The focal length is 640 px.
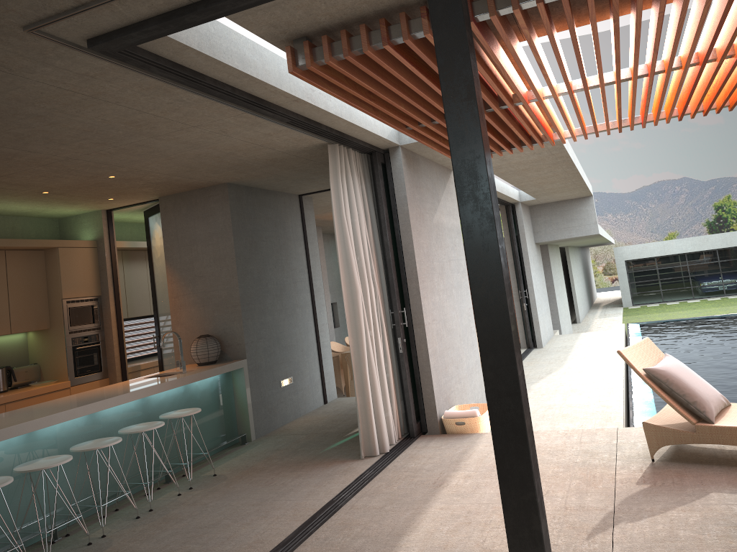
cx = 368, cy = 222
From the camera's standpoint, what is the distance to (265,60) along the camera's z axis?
421cm

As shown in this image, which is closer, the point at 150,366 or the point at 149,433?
the point at 149,433

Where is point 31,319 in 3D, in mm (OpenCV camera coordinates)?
(-3891, 1119, 7340)

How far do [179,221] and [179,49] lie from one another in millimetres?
4484

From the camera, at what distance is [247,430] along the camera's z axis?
7.10 m

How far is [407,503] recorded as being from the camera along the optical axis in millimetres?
4527

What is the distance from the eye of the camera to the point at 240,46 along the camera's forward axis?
12.9 ft

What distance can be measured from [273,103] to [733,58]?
3.27m

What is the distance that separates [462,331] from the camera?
7.81 m

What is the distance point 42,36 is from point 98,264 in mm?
5570

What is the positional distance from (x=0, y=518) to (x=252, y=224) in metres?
4.10

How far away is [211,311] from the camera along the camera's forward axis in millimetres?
7438

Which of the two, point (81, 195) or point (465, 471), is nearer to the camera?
point (465, 471)

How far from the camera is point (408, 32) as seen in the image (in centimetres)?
325

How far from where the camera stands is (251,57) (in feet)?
13.2

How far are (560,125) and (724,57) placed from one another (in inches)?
82.3

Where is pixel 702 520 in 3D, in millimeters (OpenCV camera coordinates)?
(1897, 1697, 3616)

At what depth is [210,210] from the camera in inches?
295

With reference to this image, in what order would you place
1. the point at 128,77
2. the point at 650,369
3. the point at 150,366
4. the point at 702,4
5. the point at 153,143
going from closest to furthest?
the point at 702,4, the point at 128,77, the point at 650,369, the point at 153,143, the point at 150,366

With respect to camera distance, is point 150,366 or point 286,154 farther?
point 150,366

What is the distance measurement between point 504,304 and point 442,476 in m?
3.31

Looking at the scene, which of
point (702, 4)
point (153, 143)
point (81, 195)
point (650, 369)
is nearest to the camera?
point (702, 4)

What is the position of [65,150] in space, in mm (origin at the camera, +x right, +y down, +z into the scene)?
(-2459, -585, 5156)
